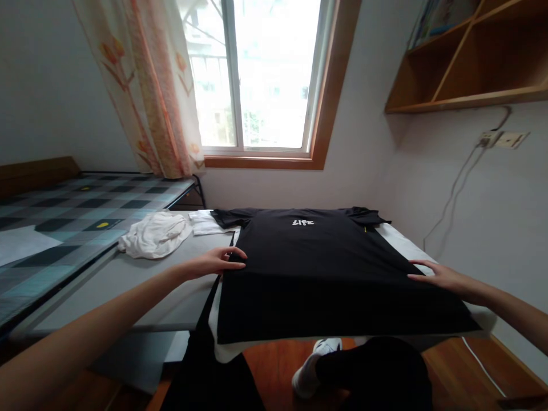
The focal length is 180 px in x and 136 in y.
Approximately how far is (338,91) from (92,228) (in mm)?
1520

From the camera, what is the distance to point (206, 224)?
2.004 ft

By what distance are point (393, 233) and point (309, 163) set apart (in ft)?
3.105

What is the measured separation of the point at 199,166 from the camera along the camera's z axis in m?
1.328

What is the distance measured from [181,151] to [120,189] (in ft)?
1.517

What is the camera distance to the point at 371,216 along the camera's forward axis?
0.664 m

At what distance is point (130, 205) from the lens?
36.69 inches

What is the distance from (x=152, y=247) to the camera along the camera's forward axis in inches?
18.74

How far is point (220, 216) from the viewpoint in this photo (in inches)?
25.56

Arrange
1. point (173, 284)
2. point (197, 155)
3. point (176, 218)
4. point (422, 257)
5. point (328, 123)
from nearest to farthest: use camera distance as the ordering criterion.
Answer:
point (173, 284) < point (422, 257) < point (176, 218) < point (328, 123) < point (197, 155)

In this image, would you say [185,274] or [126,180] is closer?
[185,274]

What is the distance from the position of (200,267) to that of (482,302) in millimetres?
488

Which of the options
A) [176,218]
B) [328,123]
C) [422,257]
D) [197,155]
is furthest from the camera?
[197,155]

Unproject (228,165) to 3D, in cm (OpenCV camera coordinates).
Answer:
(-32.7, -38.5, 132.5)

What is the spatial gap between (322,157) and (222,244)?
3.572ft

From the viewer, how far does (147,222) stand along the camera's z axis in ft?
1.876

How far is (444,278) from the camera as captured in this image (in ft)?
1.116

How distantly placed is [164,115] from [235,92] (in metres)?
0.461

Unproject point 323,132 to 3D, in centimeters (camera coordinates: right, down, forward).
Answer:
(32.8, -64.1, 118.8)

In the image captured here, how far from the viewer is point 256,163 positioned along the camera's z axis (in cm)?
132.3

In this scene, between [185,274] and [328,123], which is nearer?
[185,274]

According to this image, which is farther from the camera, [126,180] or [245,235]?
[126,180]

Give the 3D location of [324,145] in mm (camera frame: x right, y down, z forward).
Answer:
(352, -544, 1236)
